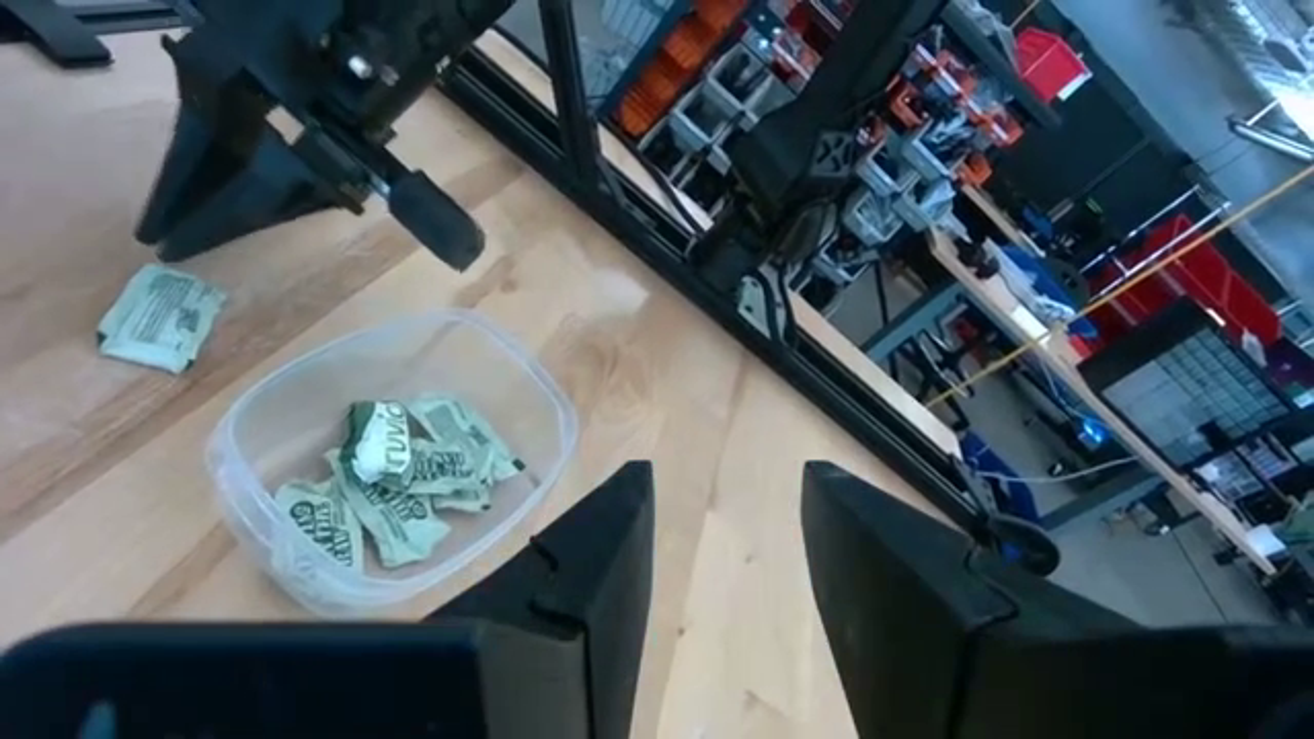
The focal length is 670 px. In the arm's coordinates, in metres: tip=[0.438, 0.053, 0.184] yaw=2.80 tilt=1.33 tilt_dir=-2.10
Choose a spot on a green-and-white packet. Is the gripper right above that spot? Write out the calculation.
Green-and-white packet: at (157, 325)
Going straight down, the gripper lands: below the picture
Error right in the picture ≈ -0.129 m
Error up in the picture ≈ 0.141 m
Picture right, in the arm's axes = (cos(yaw), sin(yaw)) = (cos(2.80), sin(2.80)) = (-0.942, 0.335)
Picture up, in the arm's axes = (-sin(yaw), cos(yaw)) = (-0.335, -0.942)
Move = error right * picture right + error up * picture up = -0.129 * (-0.942, 0.335) + 0.141 * (-0.335, -0.942) = (0.074, -0.176) m
New position = tip + move = (0.438, 0.053) + (0.074, -0.176) = (0.512, -0.123) m
Distance to move = sqrt(0.074^2 + (-0.176)^2) = 0.191 m
Lined up (within 0.02 m)? 0.191 >= 0.02, so no
